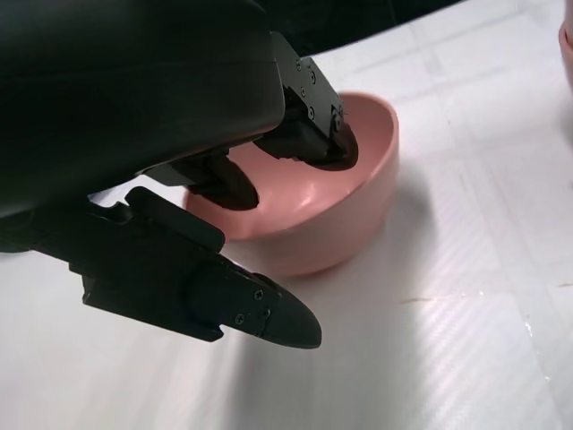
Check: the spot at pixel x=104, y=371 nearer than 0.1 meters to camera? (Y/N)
N
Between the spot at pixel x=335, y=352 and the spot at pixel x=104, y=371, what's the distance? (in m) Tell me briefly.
About 0.151 meters, straight-line.
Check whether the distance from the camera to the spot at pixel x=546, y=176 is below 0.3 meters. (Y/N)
Y
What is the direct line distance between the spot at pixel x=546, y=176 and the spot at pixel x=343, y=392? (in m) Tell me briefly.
Around 0.156 meters.
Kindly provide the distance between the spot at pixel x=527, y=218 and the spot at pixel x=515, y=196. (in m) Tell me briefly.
Just about 0.017 meters.
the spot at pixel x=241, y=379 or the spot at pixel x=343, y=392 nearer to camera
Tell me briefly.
Pretty sure it's the spot at pixel x=343, y=392.
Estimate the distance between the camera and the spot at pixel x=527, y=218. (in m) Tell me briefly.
About 0.176 meters.
